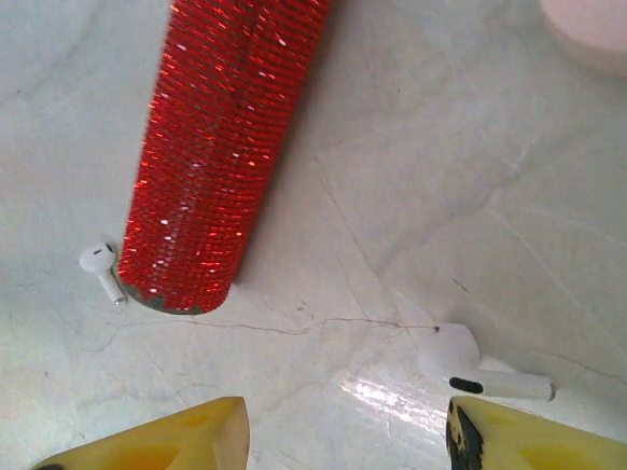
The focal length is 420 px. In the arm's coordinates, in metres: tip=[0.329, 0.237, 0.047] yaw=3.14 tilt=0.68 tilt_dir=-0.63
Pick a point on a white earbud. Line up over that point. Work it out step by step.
White earbud: pixel (474, 364)
Spot straight below the gripper: (416, 369)
Offset right in the picture: about 0.018 m
Offset up in the picture: about 0.005 m
Picture right, in the arm's axes = (cos(yaw), sin(yaw)) = (cos(3.14), sin(3.14)) = (-1.000, 0.002)
Picture up, in the arm's axes = (-sin(yaw), cos(yaw)) = (-0.002, -1.000)
Move = offset right * picture right + offset up * picture up = 0.018 * (-1.000, 0.002) + 0.005 * (-0.002, -1.000) = (-0.018, -0.005) m
Target = tip + move = (0.329, 0.237) + (-0.018, -0.005) = (0.311, 0.232) m
Distance to move = sqrt((-0.018)^2 + (-0.005)^2) = 0.019 m
Lined up before the move (within 0.02 m)? 0.019 < 0.02, so yes
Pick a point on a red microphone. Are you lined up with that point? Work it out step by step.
Red microphone: pixel (221, 140)
Spot straight below the gripper: (416, 369)
Offset right in the picture: about -0.042 m
Offset up in the picture: about 0.066 m
Picture right, in the arm's axes = (cos(yaw), sin(yaw)) = (cos(3.14), sin(3.14)) = (-1.000, 0.002)
Picture up, in the arm's axes = (-sin(yaw), cos(yaw)) = (-0.002, -1.000)
Move = offset right * picture right + offset up * picture up = -0.042 * (-1.000, 0.002) + 0.066 * (-0.002, -1.000) = (0.042, -0.066) m
Target = tip + move = (0.329, 0.237) + (0.042, -0.066) = (0.371, 0.171) m
Distance to move = sqrt(0.042^2 + (-0.066)^2) = 0.078 m
Lined up (within 0.02 m)? 0.078 >= 0.02, so no
